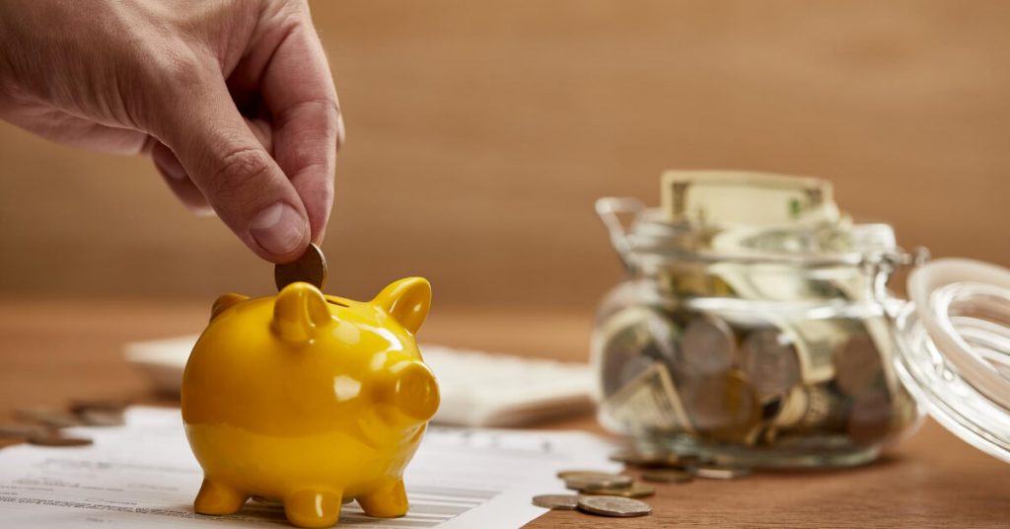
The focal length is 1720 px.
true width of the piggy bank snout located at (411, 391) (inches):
0.8
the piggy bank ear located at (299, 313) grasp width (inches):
0.8
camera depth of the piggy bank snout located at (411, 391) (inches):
21.3
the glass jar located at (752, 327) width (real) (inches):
4.7
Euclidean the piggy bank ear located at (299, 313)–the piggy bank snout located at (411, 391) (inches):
1.7
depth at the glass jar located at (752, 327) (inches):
26.5
